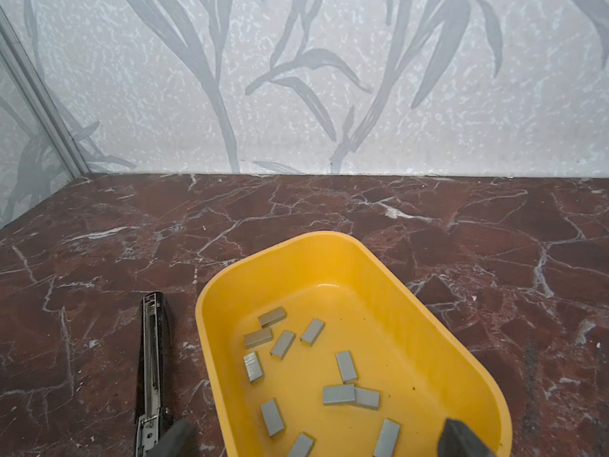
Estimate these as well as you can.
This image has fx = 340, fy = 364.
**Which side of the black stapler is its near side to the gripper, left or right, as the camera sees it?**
right

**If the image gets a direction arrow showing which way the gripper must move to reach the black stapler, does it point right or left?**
left

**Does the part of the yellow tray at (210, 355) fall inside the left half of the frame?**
yes

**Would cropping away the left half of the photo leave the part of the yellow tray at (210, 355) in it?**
no

